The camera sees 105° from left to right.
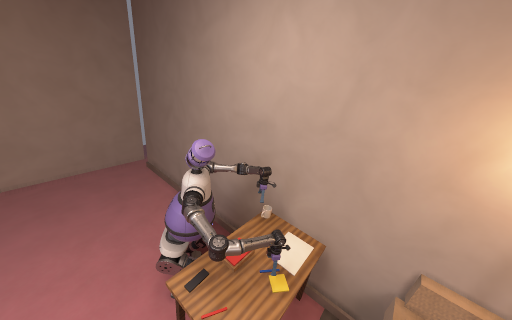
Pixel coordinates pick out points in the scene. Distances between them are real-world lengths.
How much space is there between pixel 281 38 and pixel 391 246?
158.3 centimetres

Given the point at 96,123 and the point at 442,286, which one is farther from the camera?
the point at 96,123

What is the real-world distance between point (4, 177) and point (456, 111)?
429.0cm

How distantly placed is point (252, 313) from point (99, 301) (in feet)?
4.35

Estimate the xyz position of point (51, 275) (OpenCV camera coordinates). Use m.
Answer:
(-1.704, 0.963, 1.637)

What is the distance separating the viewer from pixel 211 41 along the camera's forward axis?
181.0 cm

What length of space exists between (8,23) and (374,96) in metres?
3.51

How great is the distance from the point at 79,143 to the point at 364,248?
3.71 m

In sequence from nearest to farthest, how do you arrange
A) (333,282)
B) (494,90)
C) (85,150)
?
(494,90) → (333,282) → (85,150)

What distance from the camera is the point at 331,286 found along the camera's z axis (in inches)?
64.74

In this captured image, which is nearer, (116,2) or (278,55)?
(278,55)

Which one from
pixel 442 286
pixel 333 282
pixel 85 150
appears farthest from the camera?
pixel 85 150

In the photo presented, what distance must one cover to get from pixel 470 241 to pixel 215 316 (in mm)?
1365

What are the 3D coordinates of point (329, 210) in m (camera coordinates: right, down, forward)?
(0.555, 0.381, 1.483)

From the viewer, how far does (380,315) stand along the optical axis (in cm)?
143.4

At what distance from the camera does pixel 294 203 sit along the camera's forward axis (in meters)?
1.67

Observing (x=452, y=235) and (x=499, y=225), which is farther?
(x=452, y=235)

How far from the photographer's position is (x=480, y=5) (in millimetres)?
817

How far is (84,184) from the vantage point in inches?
108.56

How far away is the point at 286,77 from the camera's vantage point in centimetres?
143.5

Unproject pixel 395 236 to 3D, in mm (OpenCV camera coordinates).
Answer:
(880, 483, 1240)

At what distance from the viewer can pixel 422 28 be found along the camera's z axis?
0.94 m

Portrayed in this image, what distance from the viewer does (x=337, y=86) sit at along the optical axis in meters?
1.24
